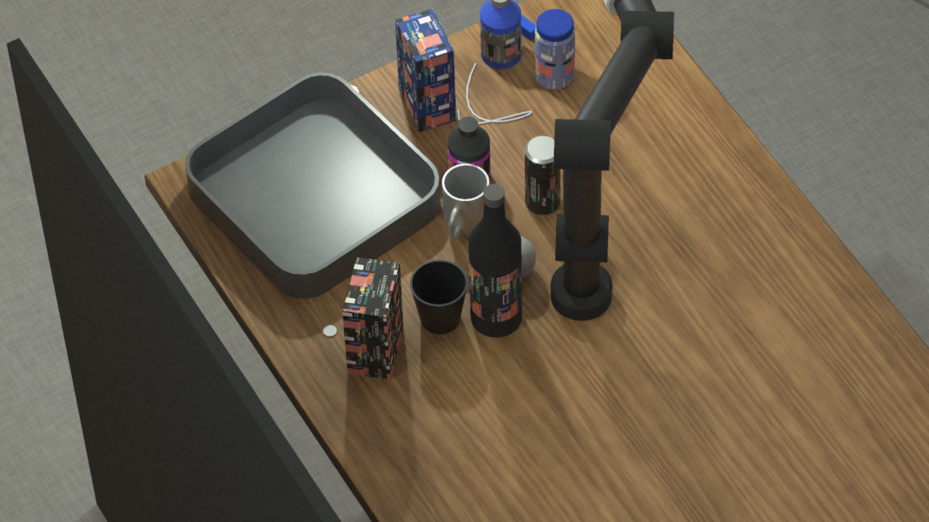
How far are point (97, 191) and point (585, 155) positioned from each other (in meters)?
0.680

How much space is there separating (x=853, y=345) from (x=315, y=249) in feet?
2.661

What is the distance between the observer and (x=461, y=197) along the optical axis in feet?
17.039

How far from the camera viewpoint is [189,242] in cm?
517.5

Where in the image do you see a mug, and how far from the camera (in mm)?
(463, 199), 5198 mm

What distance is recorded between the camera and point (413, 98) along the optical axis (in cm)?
525.3

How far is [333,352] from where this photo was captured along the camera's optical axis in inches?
198.66

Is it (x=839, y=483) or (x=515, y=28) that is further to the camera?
(x=515, y=28)

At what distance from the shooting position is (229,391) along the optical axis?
455.5 centimetres

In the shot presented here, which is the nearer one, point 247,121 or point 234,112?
point 247,121

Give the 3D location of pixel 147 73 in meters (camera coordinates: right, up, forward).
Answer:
(-0.589, 0.349, 6.417)

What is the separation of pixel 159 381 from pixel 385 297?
0.348 meters

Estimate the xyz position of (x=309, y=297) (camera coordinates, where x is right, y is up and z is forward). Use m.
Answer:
(-0.229, -0.054, 5.104)

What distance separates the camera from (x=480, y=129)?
5.154 meters

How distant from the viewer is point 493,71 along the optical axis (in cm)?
535.6

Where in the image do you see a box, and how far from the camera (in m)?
(426, 69), 5.174 m

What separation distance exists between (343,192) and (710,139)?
1.860 ft

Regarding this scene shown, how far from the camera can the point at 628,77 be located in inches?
188.55

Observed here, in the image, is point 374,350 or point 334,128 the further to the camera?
point 334,128
